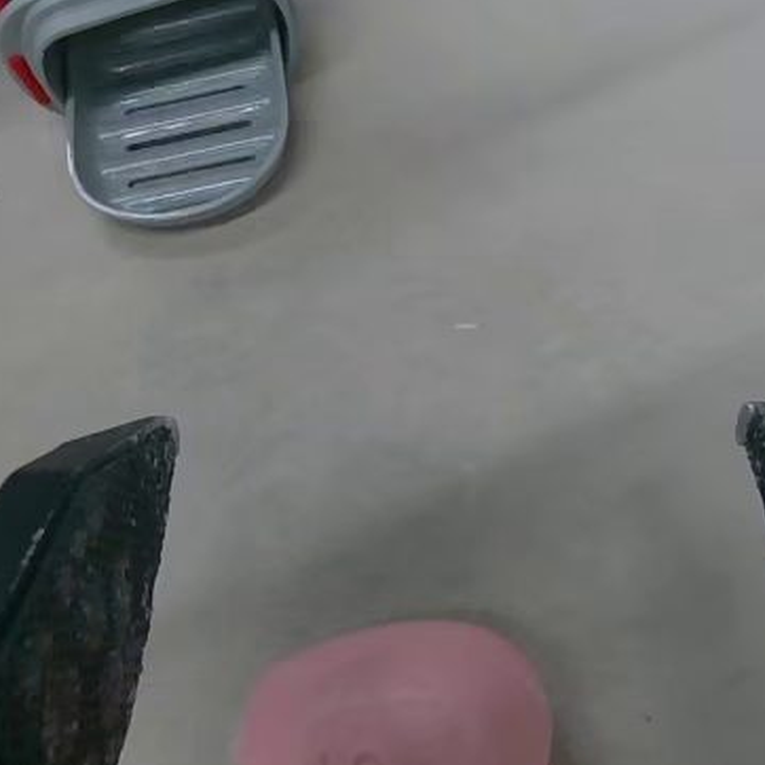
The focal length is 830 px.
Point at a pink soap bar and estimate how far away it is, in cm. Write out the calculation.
Position in the image: (392, 738)
Opposite edges: (237, 742), (550, 742)
Apparent size = 550 - 237 = 313 px
Real size: about 4.3 cm
Distance from the camera = focal length * real size / apparent size = 830 * 4.3 / 313 = 11.4 cm
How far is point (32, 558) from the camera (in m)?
0.06
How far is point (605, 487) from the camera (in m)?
0.15
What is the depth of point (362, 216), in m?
0.19
